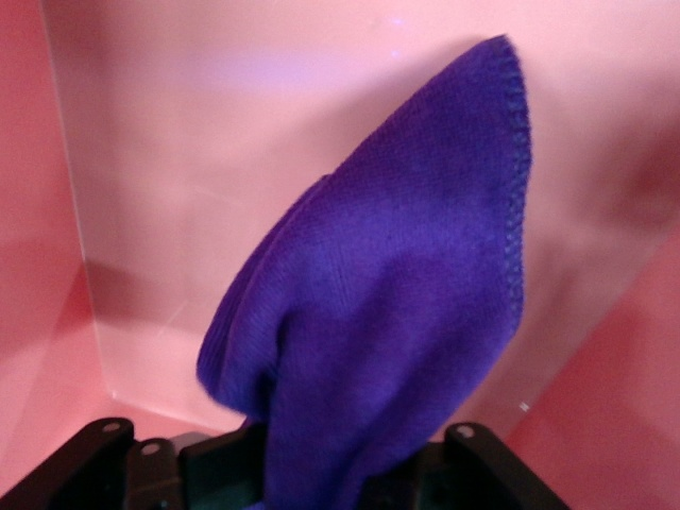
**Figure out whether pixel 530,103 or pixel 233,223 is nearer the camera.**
pixel 530,103

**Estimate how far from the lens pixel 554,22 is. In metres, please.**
around 0.113 metres

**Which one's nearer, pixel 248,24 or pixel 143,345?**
pixel 248,24

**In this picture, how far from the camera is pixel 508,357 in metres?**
around 0.181 metres

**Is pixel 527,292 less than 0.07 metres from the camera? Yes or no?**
no

